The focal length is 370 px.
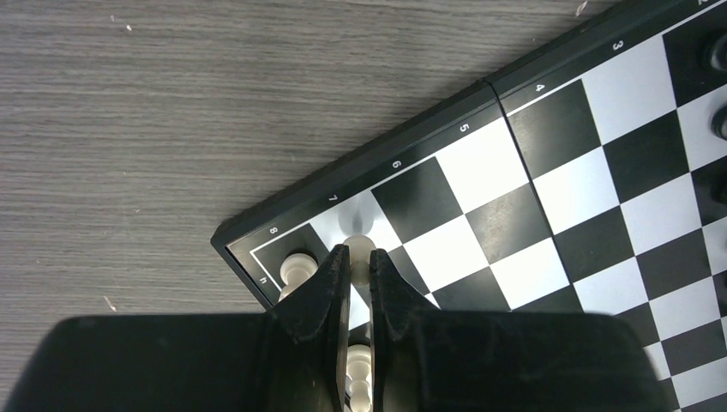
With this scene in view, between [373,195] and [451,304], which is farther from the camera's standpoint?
[451,304]

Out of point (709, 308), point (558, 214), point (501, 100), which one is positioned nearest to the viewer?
point (501, 100)

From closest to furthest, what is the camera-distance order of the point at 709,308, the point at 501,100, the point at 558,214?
the point at 501,100
the point at 558,214
the point at 709,308

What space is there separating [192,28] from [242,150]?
53 mm

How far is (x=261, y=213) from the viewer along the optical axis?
16.8cm

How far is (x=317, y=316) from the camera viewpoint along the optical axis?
7.6 cm

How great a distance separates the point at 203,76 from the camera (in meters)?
0.158

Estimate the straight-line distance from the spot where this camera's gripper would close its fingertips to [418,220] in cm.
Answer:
3.7

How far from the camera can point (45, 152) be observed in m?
0.169

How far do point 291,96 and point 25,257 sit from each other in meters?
0.166

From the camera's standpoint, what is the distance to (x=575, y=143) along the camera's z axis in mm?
157

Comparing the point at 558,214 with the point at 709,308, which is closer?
the point at 558,214

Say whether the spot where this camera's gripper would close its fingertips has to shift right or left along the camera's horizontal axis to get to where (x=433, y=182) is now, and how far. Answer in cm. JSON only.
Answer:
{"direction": "right", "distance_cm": 3.3}

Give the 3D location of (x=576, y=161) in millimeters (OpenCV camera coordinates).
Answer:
(93, -20, 160)

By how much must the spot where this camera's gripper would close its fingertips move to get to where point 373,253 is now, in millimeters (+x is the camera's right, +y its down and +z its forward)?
(6, -2, -22)

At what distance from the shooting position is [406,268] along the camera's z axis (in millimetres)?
180

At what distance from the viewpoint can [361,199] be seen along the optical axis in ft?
0.542

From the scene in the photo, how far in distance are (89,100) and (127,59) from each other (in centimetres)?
2.7

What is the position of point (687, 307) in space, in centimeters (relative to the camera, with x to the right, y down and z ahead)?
(17.1, 5.2, 19.3)

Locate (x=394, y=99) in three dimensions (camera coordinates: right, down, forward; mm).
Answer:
(14, -48, 164)

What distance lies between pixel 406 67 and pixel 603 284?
0.146 m

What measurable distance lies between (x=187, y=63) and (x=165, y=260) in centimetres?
10.1

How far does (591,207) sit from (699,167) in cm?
4.8

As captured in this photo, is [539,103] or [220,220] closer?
[539,103]

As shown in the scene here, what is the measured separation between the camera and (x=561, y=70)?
0.145 metres

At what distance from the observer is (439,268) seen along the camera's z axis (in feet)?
0.591

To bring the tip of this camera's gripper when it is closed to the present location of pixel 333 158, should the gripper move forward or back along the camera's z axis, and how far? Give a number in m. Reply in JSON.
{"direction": "forward", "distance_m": 0.025}
